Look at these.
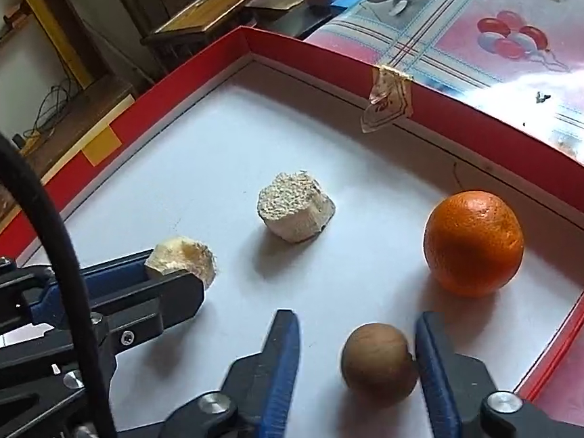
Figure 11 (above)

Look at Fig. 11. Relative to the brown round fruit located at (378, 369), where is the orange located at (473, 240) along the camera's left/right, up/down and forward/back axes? right by 3.0 cm, up by 3.6 cm, forward by 1.2 cm
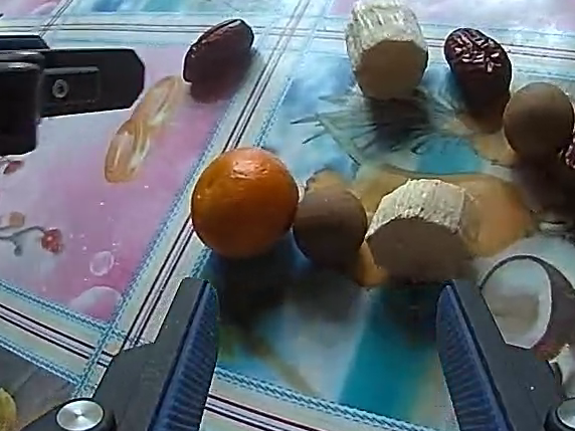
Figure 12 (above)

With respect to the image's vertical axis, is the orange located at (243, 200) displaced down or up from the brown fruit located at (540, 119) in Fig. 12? down
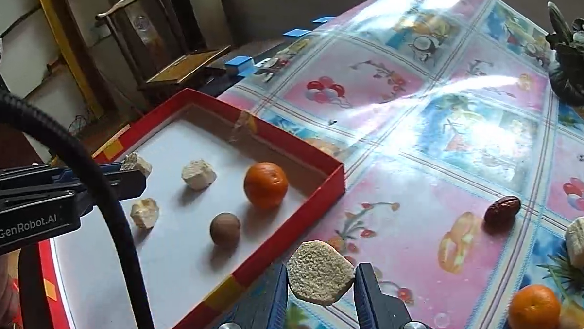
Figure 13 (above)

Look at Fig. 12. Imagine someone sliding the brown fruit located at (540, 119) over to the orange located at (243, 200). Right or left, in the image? left
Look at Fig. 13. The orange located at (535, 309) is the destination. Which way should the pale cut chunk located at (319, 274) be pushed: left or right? right
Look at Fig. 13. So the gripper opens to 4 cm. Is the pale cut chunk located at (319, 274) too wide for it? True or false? false
